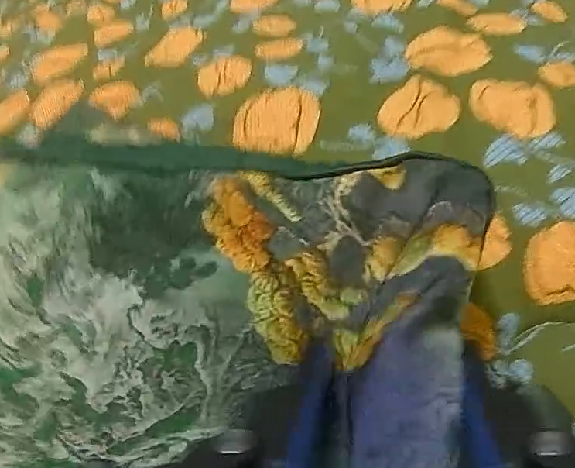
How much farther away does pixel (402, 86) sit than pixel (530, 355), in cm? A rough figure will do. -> 10 centimeters farther.
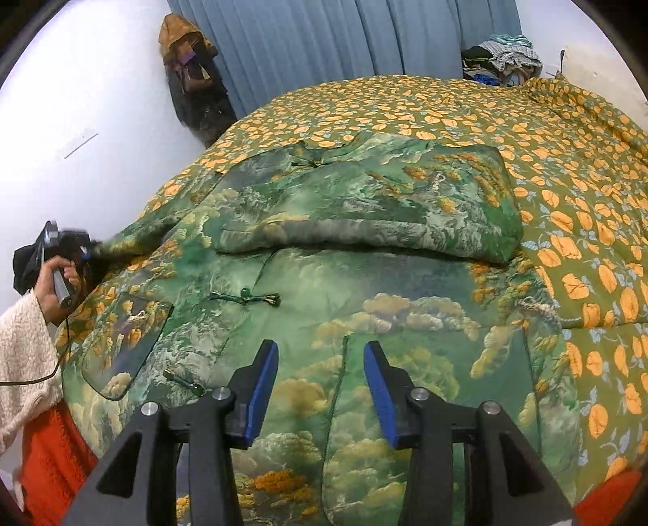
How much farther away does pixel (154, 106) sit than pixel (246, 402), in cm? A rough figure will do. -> 137 centimeters farther.
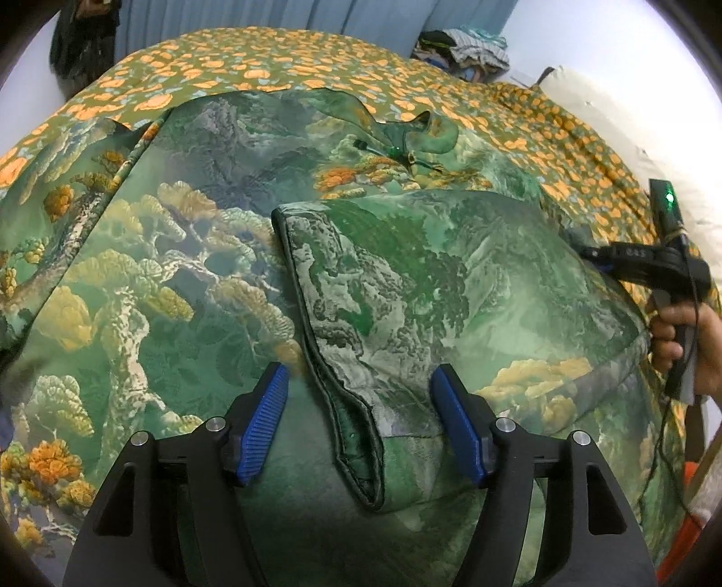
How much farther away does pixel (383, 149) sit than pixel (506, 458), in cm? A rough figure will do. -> 13 centimeters farther.
